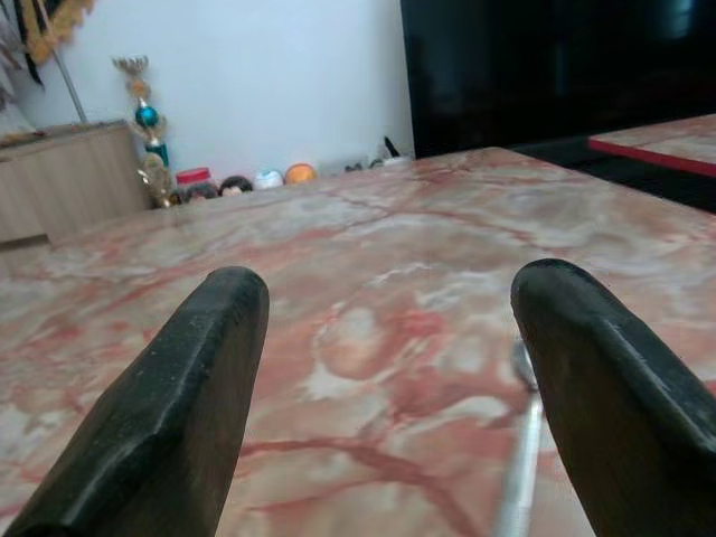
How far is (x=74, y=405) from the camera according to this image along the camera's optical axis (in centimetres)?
32.8

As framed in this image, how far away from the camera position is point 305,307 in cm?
40.7

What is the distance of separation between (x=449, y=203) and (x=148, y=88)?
3.394ft

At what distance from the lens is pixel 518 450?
22.9 cm

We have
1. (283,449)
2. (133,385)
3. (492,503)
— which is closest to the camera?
(133,385)

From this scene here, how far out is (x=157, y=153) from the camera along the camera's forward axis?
1284mm

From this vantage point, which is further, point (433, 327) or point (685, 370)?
point (433, 327)

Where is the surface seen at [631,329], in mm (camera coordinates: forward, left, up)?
(71, -43, -10)

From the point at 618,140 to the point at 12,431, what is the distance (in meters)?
1.001

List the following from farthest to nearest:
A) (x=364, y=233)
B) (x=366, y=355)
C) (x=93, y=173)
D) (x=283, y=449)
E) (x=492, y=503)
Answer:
1. (x=93, y=173)
2. (x=364, y=233)
3. (x=366, y=355)
4. (x=283, y=449)
5. (x=492, y=503)

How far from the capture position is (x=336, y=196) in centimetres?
75.3

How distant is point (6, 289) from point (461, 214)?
60.8cm

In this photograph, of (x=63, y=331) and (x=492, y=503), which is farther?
(x=63, y=331)

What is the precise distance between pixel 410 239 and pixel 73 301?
393 mm

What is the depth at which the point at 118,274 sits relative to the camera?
569 millimetres

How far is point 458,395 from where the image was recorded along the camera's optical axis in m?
0.273

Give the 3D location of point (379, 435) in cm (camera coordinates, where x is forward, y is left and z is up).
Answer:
(25.4, -1.2, -9.7)

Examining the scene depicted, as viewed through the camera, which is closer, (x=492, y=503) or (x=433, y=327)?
(x=492, y=503)

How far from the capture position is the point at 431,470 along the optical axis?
0.227 metres

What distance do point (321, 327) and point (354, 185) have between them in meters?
0.476

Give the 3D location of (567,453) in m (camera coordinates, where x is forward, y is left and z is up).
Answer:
(0.082, -0.039, -0.035)

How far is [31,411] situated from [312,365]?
212mm

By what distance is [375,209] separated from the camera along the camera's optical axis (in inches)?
25.48
